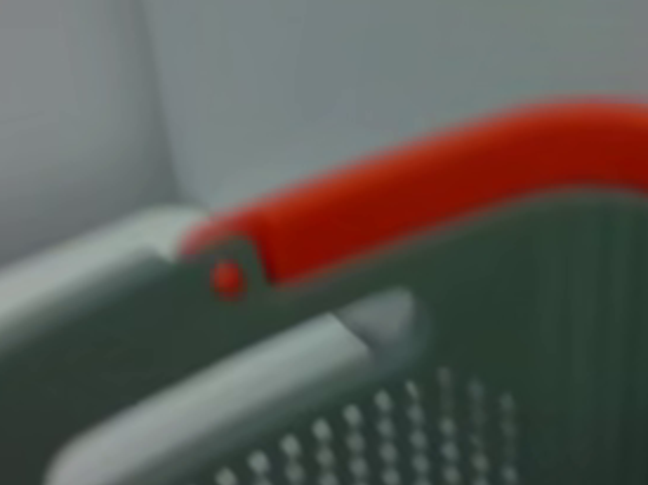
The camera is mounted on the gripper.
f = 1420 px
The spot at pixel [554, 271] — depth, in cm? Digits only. 40.9
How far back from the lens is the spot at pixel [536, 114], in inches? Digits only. 15.3
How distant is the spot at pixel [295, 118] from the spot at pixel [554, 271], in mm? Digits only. 228
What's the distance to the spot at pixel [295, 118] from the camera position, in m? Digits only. 0.614
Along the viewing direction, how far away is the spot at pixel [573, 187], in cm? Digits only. 39.5
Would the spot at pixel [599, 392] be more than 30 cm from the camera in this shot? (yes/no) yes
